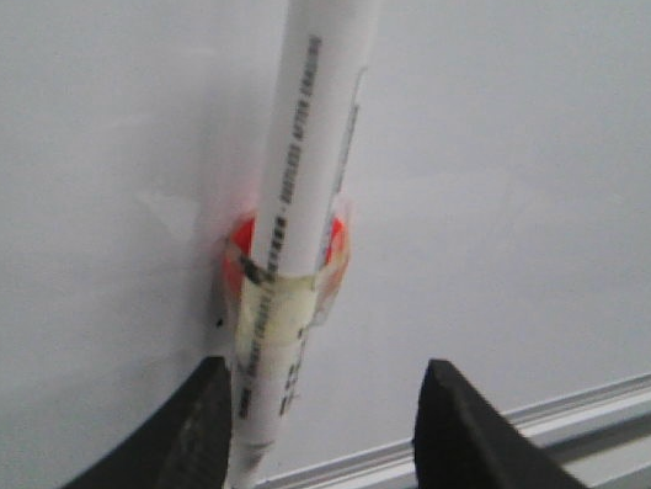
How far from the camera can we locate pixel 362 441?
0.192 metres

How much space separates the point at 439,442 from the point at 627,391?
0.581 ft

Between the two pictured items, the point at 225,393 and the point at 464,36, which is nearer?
the point at 225,393

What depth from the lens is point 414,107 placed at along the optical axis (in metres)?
0.139

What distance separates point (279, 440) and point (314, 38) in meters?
0.120

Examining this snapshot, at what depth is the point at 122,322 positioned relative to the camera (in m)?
0.138

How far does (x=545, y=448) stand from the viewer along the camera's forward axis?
0.259 metres

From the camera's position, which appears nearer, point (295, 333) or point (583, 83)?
point (295, 333)

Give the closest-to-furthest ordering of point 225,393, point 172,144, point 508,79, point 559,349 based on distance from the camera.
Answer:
point 225,393, point 172,144, point 508,79, point 559,349

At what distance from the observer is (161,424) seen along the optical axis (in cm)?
8.6

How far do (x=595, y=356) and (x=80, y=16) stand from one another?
20.0cm

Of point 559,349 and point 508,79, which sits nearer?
point 508,79

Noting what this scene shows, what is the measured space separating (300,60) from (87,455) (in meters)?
0.111

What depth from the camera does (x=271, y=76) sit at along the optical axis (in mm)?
123

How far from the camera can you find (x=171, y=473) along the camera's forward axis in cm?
7.5

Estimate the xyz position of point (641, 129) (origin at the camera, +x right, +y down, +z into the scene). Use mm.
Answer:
(91, -33, 174)

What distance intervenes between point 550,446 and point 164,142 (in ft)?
0.653

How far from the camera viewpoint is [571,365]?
0.718 ft

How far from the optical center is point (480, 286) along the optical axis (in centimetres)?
17.9

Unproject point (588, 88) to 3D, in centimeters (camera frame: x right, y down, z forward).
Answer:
(6.9, -4.1, 15.8)

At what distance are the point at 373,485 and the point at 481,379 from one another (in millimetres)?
49

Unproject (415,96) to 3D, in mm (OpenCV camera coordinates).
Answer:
(21, -34, 138)

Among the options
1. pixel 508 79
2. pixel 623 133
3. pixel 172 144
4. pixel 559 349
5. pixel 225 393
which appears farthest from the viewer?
pixel 559 349
